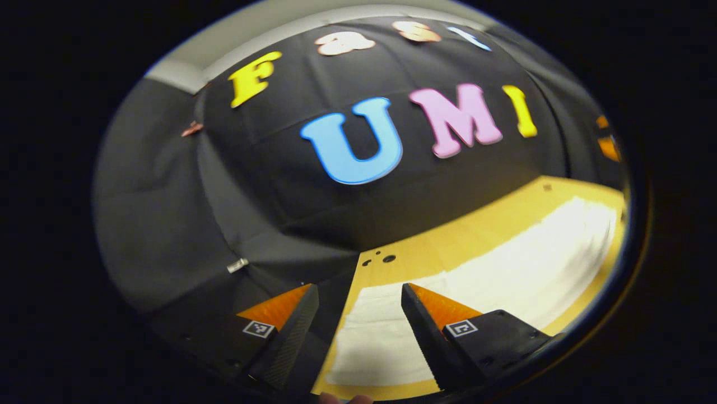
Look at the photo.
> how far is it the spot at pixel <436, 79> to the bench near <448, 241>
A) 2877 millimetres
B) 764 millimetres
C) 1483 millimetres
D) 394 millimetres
B) 764 millimetres
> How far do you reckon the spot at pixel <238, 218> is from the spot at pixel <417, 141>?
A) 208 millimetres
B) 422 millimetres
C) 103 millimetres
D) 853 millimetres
D) 853 millimetres
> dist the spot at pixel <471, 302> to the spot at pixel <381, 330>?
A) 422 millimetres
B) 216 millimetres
B) 216 millimetres
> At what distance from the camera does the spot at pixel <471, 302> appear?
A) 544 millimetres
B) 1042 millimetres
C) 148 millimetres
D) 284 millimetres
D) 284 millimetres
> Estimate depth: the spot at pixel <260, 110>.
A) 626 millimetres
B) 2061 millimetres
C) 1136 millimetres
A) 626 millimetres
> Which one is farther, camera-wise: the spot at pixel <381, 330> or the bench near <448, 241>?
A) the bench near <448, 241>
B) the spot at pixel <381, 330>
A) the bench near <448, 241>
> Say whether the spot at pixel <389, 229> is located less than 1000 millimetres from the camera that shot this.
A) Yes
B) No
A) Yes
